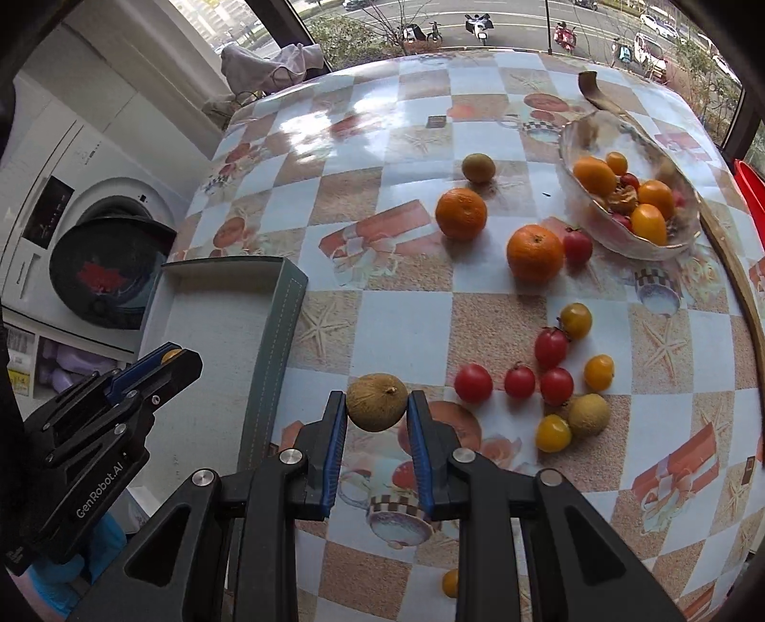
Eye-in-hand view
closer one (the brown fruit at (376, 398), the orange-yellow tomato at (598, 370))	The brown fruit.
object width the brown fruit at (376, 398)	2.3 centimetres.
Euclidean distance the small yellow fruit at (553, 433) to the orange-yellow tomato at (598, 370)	4.5 centimetres.
